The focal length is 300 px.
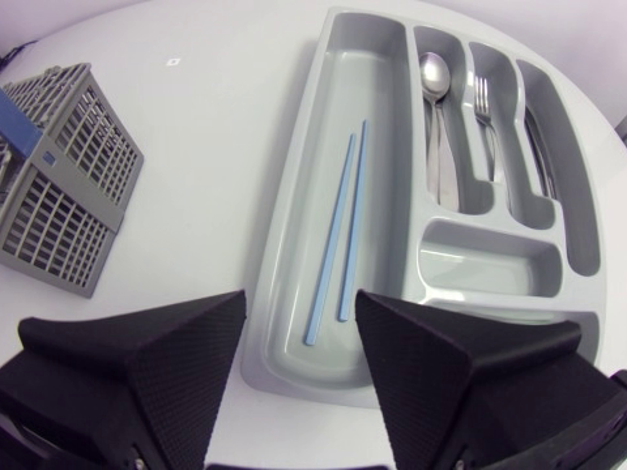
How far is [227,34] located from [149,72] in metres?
0.12

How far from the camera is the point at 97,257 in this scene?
0.633ft

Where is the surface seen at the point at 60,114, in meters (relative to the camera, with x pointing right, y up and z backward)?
(-0.165, 0.077, -0.129)

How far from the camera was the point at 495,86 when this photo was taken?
0.879ft

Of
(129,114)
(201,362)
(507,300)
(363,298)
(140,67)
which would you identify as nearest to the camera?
(201,362)

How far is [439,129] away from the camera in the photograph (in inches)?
9.90

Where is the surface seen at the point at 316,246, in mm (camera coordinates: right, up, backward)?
(2, -8, -213)

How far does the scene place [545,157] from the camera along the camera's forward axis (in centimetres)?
24.7

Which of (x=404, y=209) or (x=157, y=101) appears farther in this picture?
(x=157, y=101)

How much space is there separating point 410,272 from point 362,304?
0.214 feet

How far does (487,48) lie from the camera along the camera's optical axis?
0.25 m

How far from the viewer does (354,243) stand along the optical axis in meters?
0.21

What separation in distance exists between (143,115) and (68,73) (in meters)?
0.13

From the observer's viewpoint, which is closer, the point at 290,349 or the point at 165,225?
the point at 290,349

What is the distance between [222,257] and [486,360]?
0.20m

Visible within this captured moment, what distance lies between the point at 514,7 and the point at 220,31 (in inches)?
21.42

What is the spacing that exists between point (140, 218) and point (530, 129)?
417 millimetres

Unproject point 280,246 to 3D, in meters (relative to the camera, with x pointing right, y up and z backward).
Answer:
(-0.019, -0.006, -0.172)

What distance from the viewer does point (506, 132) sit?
0.25 m

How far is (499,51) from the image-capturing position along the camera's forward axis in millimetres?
242

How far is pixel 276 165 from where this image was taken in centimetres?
24.3

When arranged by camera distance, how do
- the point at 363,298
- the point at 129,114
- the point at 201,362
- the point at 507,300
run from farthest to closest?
the point at 129,114
the point at 507,300
the point at 363,298
the point at 201,362

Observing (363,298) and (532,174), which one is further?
(532,174)
